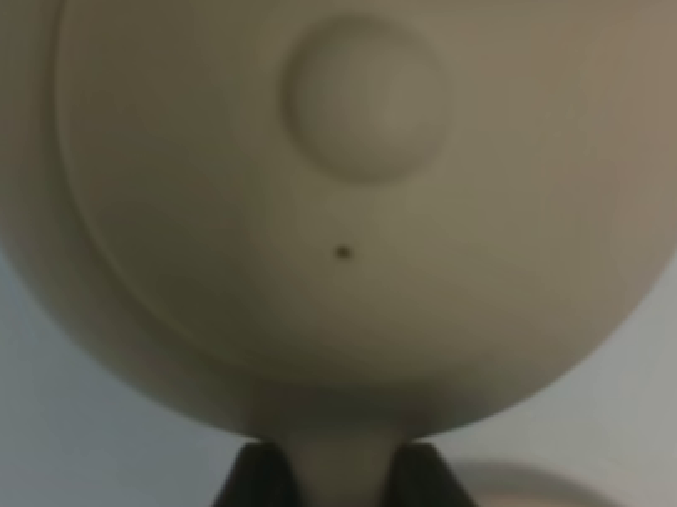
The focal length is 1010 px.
Depth reading at the surface at (619, 445), in millimetres? Roughly is fine.
226mm

Depth of the surface at (607, 486) from the viewer, in millimetres? Roughly is fine.
227mm

What distance separates the surface at (44, 496) from the camera, in millimetres? Roughly is fine.
248mm

is the surface at (669, 350) closer than 100mm to the camera
nope

What's the depth of the surface at (42, 492) in this frame, in millimetres? Roughly is fine.
248mm

The surface at (669, 350) from the surface at (44, 496), distance, in millimetres? Roughly is fine.
149mm

What's the range from the camera to the surface at (46, 367), in millimetres? Roughly is fine.
245mm

